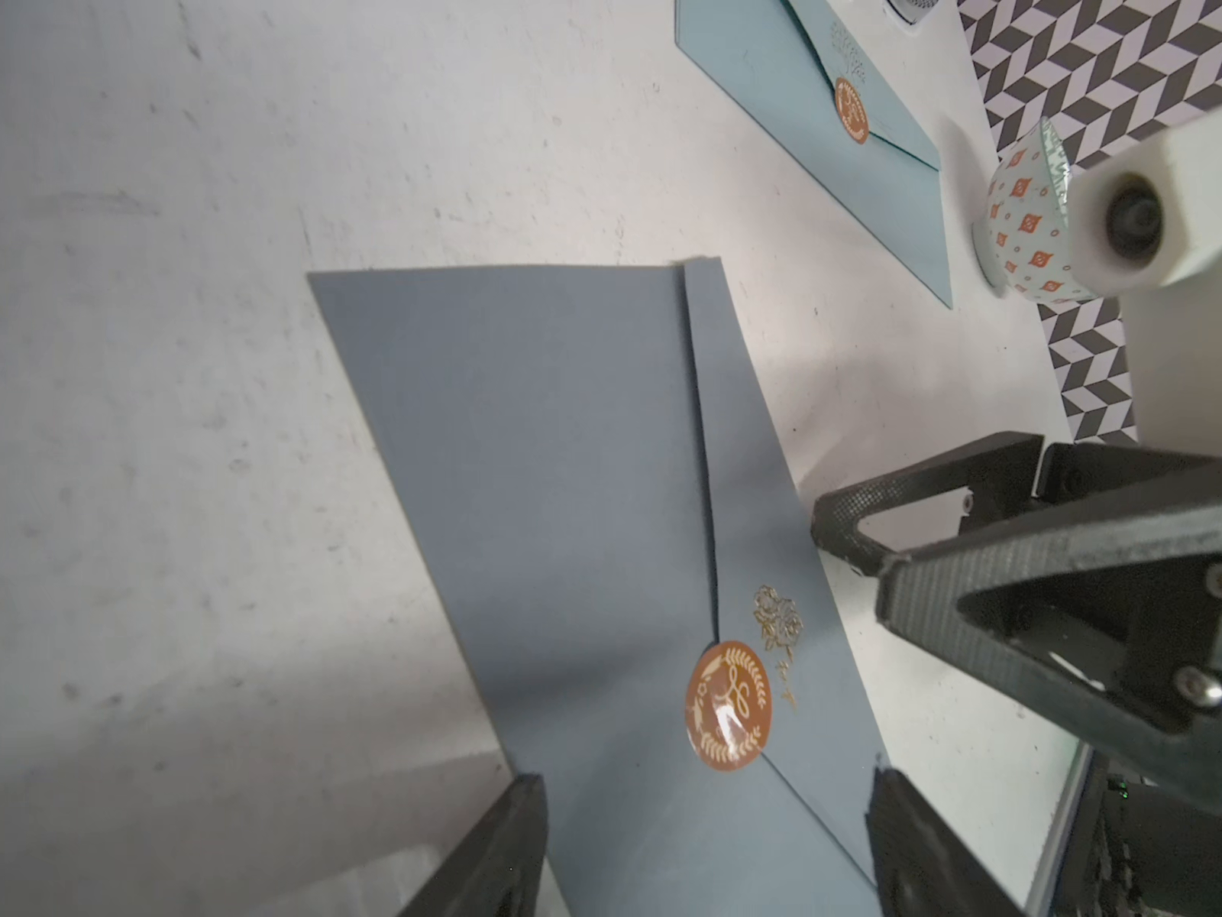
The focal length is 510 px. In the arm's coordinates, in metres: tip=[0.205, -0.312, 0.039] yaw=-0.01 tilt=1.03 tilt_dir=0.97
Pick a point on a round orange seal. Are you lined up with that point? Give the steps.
Round orange seal: at (728, 698)
Going straight down, the gripper lands at: (610, 766)
Gap right in the picture ≈ 0.037 m
Gap up in the picture ≈ 0.012 m
Picture right, in the arm's axes = (cos(yaw), sin(yaw)) = (cos(-0.01), sin(-0.01)) = (1.000, -0.010)
Picture up, in the arm's axes = (-sin(yaw), cos(yaw)) = (0.010, 1.000)
Move = gap right * picture right + gap up * picture up = 0.037 * (1.000, -0.010) + 0.012 * (0.010, 1.000) = (0.037, 0.012) m
Goal = tip + move = (0.205, -0.312) + (0.037, 0.012) = (0.242, -0.300) m
Length of the move = sqrt(0.037^2 + 0.012^2) = 0.039 m
Lined up (within 0.02 m)? 0.039 >= 0.02, so no
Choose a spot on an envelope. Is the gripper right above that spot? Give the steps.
Envelope: at (560, 396)
Going straight down, the gripper lands at: (610, 766)
Gap right in the picture ≈ -0.020 m
Gap up in the picture ≈ 0.077 m
Picture right, in the arm's axes = (cos(yaw), sin(yaw)) = (cos(-0.01), sin(-0.01)) = (1.000, -0.010)
Picture up, in the arm's axes = (-sin(yaw), cos(yaw)) = (0.010, 1.000)
Move = gap right * picture right + gap up * picture up = -0.020 * (1.000, -0.010) + 0.077 * (0.010, 1.000) = (-0.019, 0.077) m
Goal = tip + move = (0.205, -0.312) + (-0.019, 0.077) = (0.186, -0.235) m
Length of the move = sqrt((-0.019)^2 + 0.077^2) = 0.079 m
Lined up (within 0.02 m)? 0.079 >= 0.02, so no
